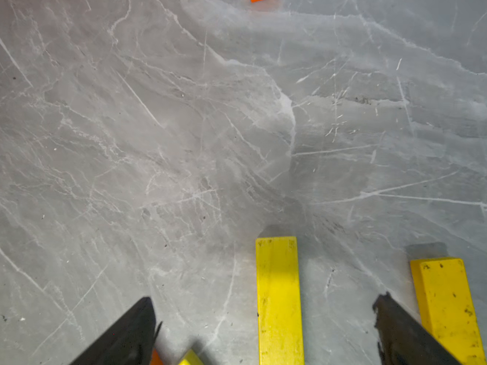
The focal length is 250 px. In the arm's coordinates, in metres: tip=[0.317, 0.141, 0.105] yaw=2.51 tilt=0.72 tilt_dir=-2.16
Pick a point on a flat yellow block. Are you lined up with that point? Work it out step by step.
Flat yellow block: at (279, 313)
Spot straight below the gripper: (272, 280)
Gap right in the picture ≈ 0.004 m
Gap up in the picture ≈ -0.019 m
Picture right, in the arm's axes = (cos(yaw), sin(yaw)) = (cos(2.51), sin(2.51)) = (-0.807, 0.590)
Picture up, in the arm's axes = (-sin(yaw), cos(yaw)) = (-0.590, -0.807)
Move = gap right × picture right + gap up × picture up = 0.004 × (-0.807, 0.590) + (-0.019) × (-0.590, -0.807) = (0.008, 0.018) m
Target = tip + move = (0.317, 0.141) + (0.008, 0.018) = (0.325, 0.159) m
Distance to move = √(0.008² + 0.018²) = 0.01970 m
Lined up (within 0.02 m)? 0.01970 < 0.02, so yes
